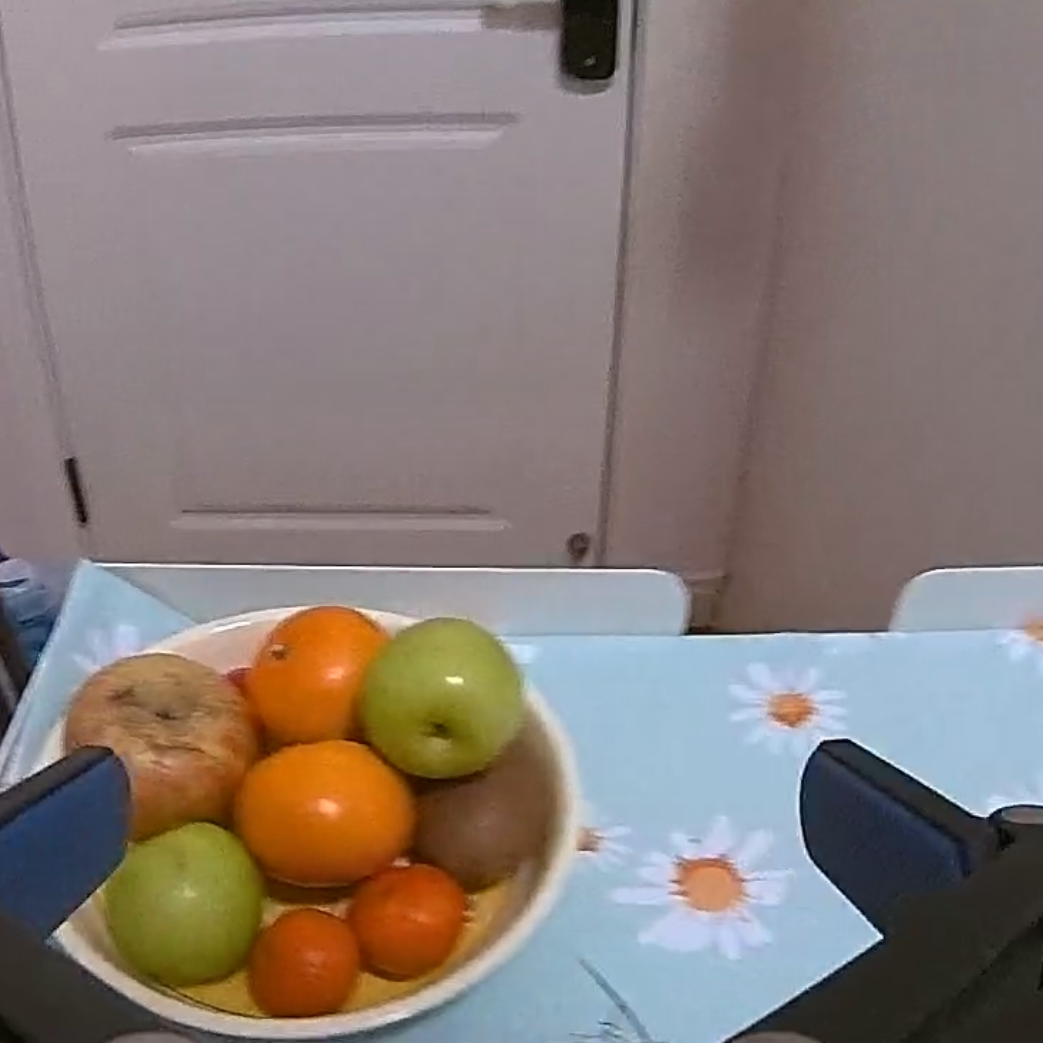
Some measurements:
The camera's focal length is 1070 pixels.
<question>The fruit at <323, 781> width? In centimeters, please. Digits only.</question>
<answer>6</answer>
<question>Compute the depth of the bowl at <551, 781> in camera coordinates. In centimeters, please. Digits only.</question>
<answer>38</answer>
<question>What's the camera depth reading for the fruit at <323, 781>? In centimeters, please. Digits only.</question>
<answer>34</answer>
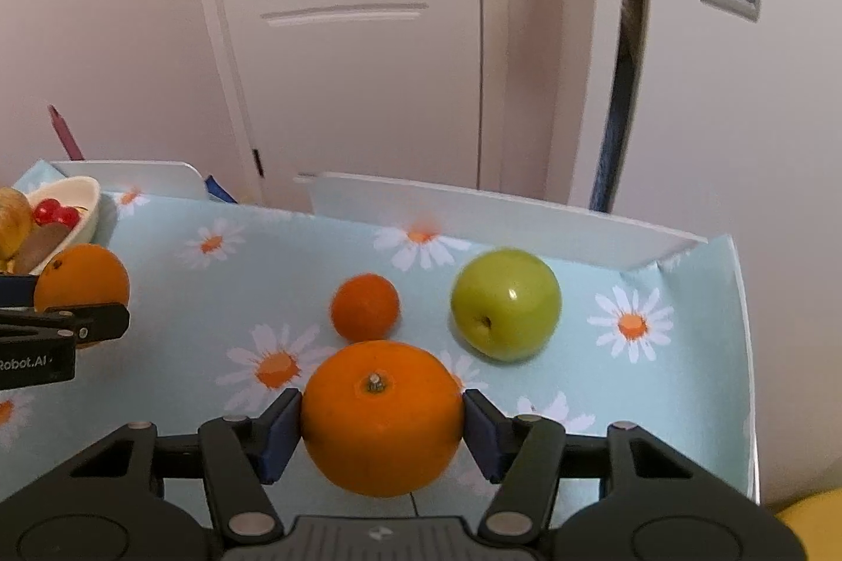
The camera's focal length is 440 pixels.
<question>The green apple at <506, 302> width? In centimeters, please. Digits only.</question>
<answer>5</answer>
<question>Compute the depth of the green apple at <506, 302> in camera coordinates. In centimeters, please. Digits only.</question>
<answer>19</answer>
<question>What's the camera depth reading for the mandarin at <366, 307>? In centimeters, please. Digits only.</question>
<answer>22</answer>
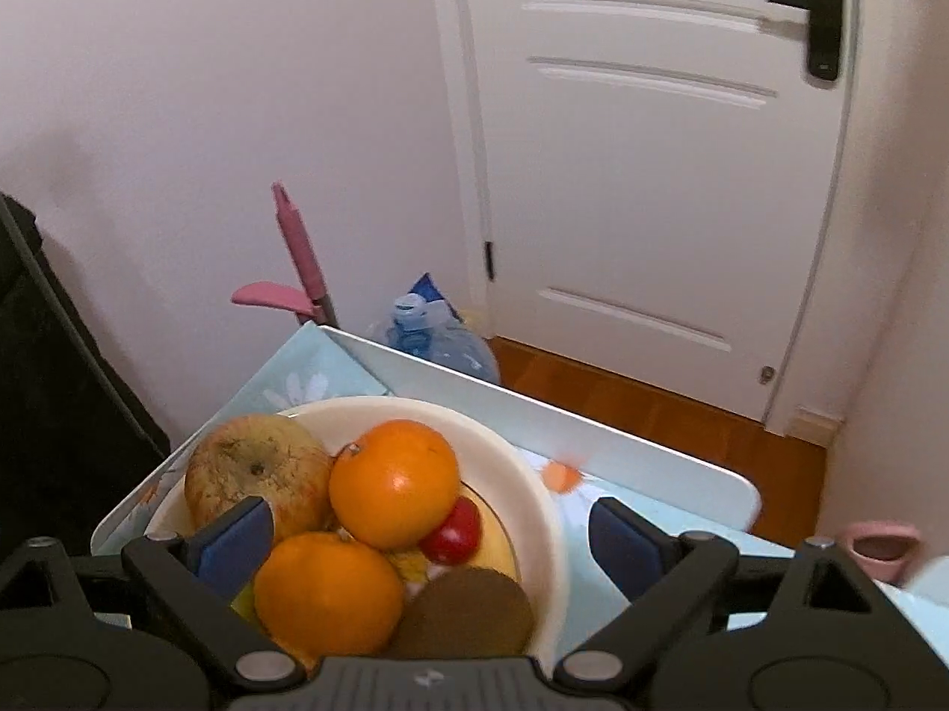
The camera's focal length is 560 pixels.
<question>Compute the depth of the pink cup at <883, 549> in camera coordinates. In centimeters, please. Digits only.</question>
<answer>45</answer>
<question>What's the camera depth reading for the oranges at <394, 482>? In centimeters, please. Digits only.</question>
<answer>22</answer>
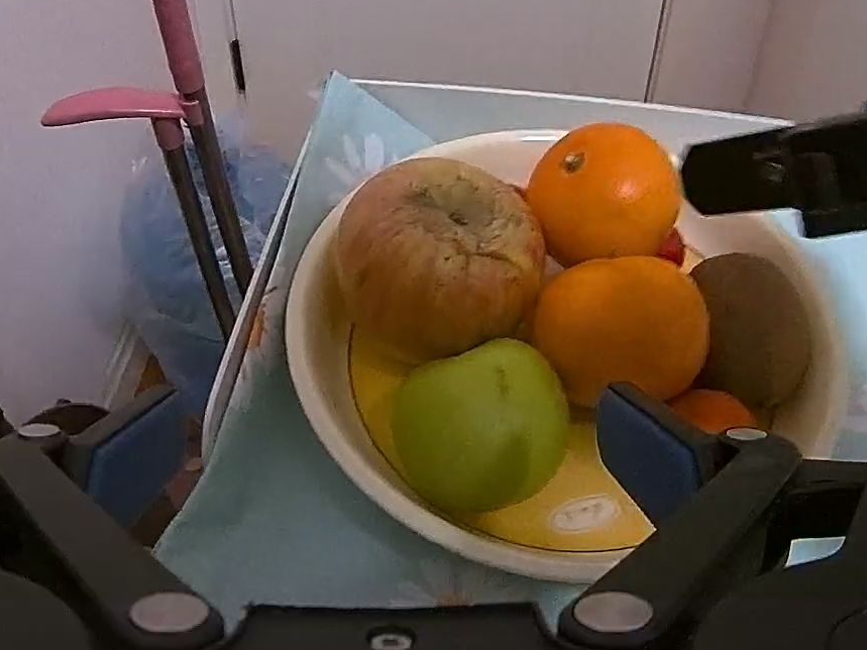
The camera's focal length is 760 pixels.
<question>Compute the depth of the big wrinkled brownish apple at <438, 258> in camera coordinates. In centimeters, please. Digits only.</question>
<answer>23</answer>
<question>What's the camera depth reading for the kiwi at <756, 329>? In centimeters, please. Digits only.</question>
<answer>24</answer>
